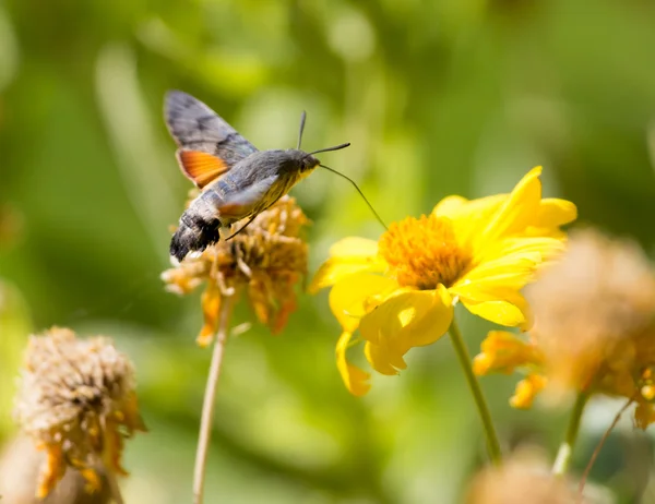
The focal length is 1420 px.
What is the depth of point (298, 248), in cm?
27.9
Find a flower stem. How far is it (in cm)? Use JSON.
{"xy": [476, 393], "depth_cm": 24.7}
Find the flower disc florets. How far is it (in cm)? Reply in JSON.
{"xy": [424, 252], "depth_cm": 27.2}
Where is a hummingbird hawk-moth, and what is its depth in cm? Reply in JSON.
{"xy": [225, 171], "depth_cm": 27.9}
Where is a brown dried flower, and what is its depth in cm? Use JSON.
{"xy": [75, 404], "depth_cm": 26.6}
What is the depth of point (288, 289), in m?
0.278
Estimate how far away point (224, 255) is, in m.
0.273
